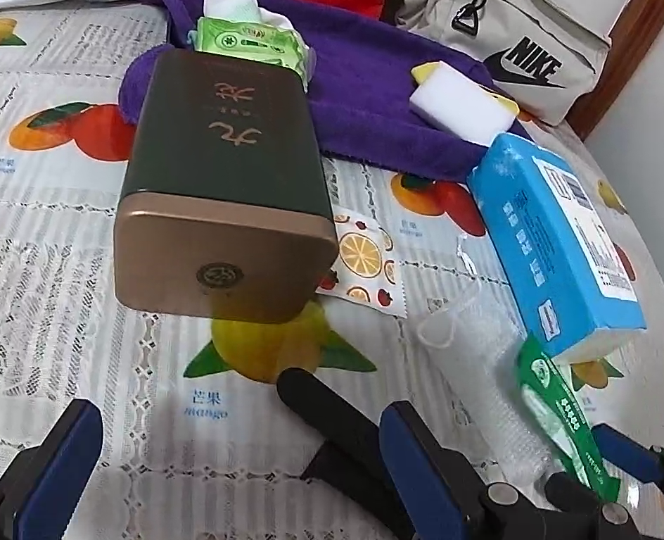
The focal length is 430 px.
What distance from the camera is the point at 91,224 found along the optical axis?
184 mm

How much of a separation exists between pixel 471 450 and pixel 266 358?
0.113m

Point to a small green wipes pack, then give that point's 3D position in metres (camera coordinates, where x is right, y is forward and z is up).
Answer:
(248,42), at (-0.047, 0.249, 0.148)

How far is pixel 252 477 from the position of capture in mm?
150

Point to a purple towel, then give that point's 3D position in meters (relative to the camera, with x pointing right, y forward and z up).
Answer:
[382,99], at (0.049, 0.359, 0.148)

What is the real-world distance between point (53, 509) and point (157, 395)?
0.090m

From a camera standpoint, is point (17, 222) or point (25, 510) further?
point (17, 222)

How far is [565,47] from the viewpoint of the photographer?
1.555 ft

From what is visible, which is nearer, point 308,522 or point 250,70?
point 308,522

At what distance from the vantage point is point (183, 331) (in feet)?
0.572

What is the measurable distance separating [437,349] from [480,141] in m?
0.191

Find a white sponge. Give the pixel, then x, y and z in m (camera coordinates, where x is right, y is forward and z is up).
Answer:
(458,101), at (0.110, 0.330, 0.137)

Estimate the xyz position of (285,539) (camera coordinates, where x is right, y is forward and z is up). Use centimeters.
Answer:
(-1.3, 14.1, -10.2)

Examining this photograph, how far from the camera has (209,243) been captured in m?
0.144

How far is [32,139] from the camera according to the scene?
19.8 centimetres

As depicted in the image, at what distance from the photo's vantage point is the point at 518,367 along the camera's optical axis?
231 millimetres

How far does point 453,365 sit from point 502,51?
41.9 centimetres

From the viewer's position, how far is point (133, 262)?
0.144 meters

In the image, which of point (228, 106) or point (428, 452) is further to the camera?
point (228, 106)

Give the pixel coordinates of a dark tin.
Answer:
(224,197)

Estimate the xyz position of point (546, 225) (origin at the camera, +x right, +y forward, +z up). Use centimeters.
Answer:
(14.0, 25.4, 2.9)
